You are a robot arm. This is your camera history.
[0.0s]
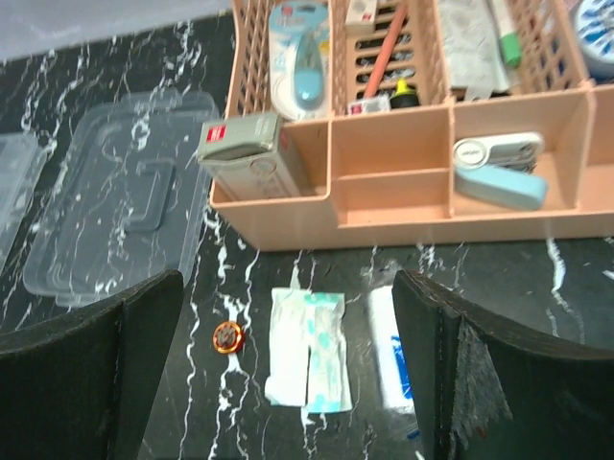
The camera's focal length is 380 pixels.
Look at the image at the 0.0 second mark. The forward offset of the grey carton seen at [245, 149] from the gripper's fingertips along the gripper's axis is 11 cm.
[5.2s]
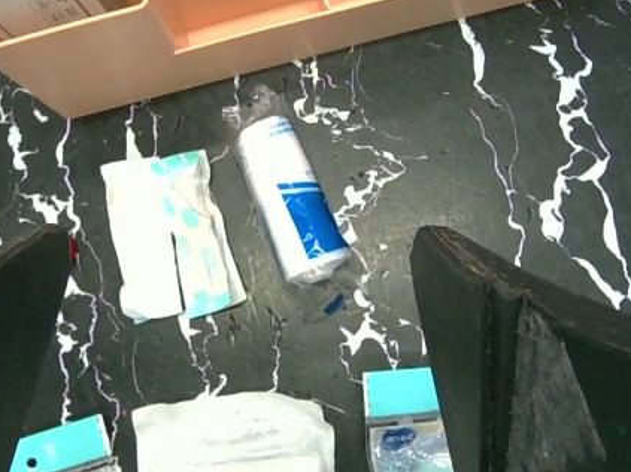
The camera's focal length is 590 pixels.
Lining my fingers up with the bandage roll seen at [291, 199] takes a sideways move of 2 cm to the right.
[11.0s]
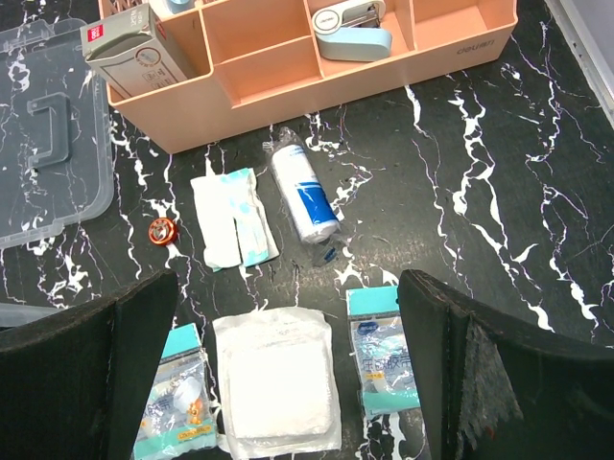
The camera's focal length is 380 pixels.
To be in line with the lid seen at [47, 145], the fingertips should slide 26 cm to the left.
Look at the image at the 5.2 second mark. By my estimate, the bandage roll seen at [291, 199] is 28 cm from the camera.
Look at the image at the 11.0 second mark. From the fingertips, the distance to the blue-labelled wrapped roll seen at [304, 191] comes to 16 cm.
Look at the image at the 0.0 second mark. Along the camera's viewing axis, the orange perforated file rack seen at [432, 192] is 28 cm out.
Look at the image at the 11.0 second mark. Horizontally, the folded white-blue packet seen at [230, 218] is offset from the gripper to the left.
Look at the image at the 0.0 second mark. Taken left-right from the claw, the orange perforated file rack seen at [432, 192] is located 10 cm to the right.
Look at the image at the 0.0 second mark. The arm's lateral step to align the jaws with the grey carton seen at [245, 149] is 3 cm to the left.
